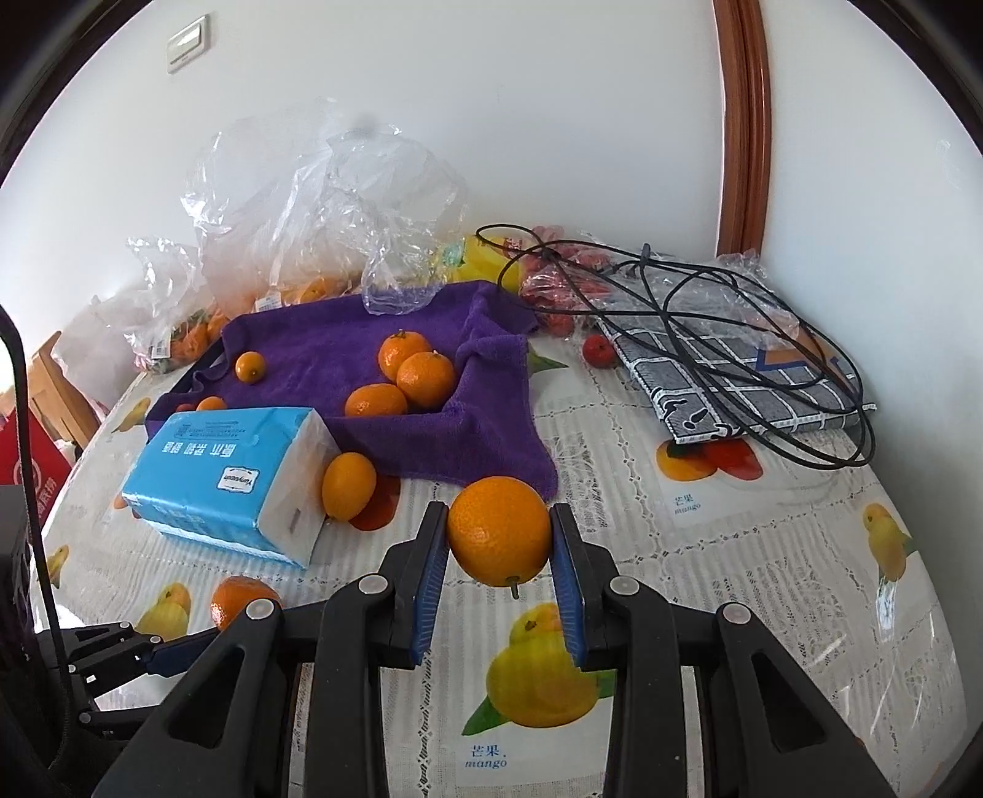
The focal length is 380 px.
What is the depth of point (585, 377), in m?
0.296
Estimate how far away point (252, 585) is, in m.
0.146
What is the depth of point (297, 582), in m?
0.182
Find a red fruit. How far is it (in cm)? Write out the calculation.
Pixel: (599, 353)
Opposite edges: (586, 338), (610, 367)
Apparent span = √((610 - 586)² + (367 - 338)²) = 38 px
Physical span ≈ 3.1 cm
Depth = focal length × physical span / apparent span = 380 × 3.1 / 38 = 31.0 cm
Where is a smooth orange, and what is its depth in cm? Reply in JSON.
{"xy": [370, 400], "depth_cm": 23.9}
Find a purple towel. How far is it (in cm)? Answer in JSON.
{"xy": [319, 350], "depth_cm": 36.4}
